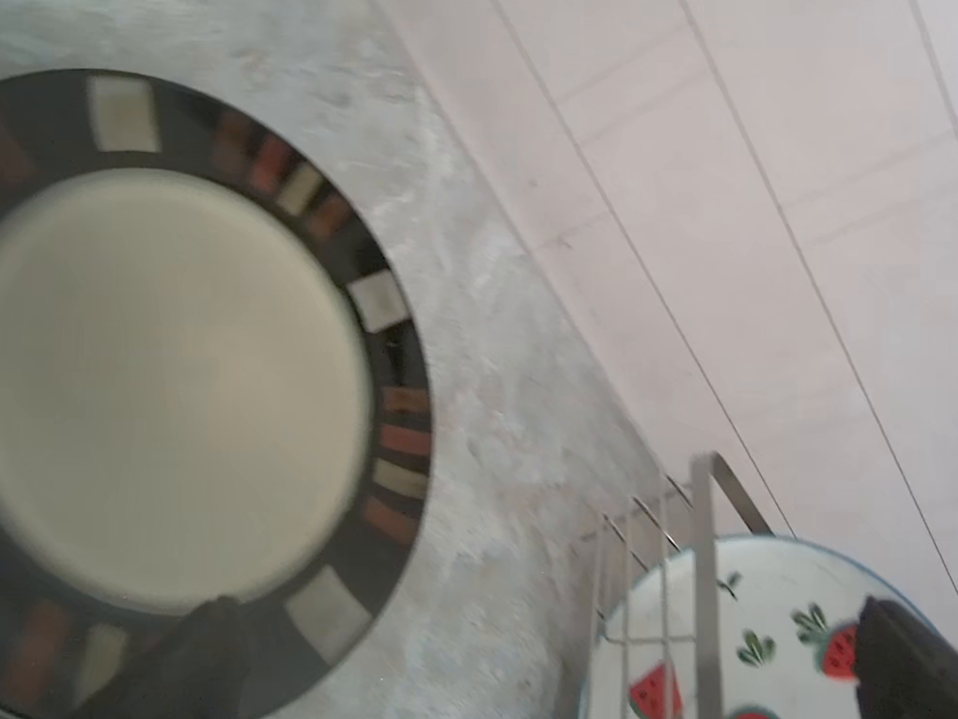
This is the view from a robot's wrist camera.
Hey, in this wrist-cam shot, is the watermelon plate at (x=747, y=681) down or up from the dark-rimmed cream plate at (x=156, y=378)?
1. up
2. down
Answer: 2. down
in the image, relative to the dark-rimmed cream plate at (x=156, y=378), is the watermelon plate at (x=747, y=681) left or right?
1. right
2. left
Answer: 1. right
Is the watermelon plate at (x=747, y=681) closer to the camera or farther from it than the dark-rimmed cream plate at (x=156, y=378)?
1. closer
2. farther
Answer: 2. farther
